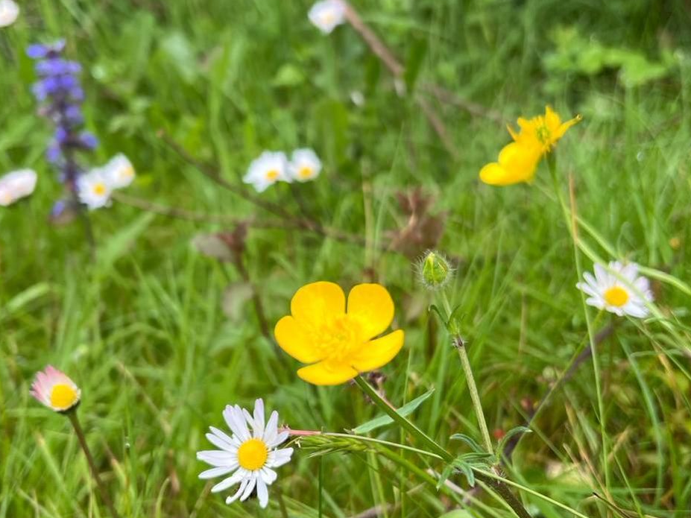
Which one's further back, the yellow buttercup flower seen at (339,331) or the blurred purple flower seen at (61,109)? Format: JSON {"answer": "blurred purple flower"}
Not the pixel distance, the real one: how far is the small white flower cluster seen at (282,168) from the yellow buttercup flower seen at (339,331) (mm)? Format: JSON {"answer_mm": 191}
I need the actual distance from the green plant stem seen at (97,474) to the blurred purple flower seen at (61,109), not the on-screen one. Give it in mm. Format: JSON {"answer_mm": 201}
